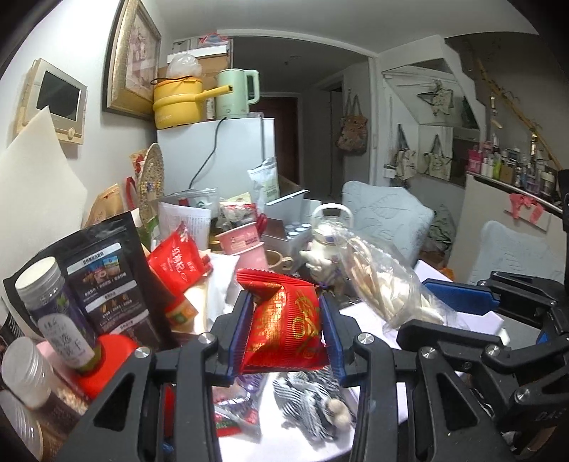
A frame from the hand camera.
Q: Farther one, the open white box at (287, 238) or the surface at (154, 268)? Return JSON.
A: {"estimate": "open white box at (287, 238)"}
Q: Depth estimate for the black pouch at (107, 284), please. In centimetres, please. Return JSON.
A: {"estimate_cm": 20.9}
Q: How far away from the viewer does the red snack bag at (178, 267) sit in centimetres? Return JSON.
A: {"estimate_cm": 39.9}
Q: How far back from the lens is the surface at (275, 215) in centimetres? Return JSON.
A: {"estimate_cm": 57.1}
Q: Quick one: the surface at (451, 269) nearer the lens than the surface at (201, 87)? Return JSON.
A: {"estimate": false}
